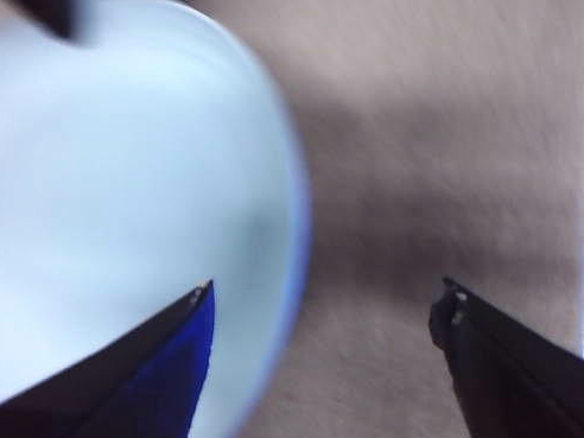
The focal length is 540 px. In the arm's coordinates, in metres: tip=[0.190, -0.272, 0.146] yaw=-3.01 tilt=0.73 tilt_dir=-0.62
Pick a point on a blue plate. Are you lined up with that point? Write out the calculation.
Blue plate: at (94, 202)
Spot straight below the gripper: (495, 275)
Error right in the picture ≈ -0.158 m
Error up in the picture ≈ 0.036 m
Picture right, in the arm's axes = (cos(yaw), sin(yaw)) = (cos(-3.01), sin(-3.01)) = (-0.991, -0.131)
Picture up, in the arm's axes = (-sin(yaw), cos(yaw)) = (0.131, -0.991)
Move = error right * picture right + error up * picture up = -0.158 * (-0.991, -0.131) + 0.036 * (0.131, -0.991) = (0.161, -0.015) m
Goal = tip + move = (0.190, -0.272) + (0.161, -0.015) = (0.351, -0.287) m
Distance to move = sqrt(0.161^2 + (-0.015)^2) = 0.162 m
Lined up (within 0.02 m)? 0.162 >= 0.02, so no
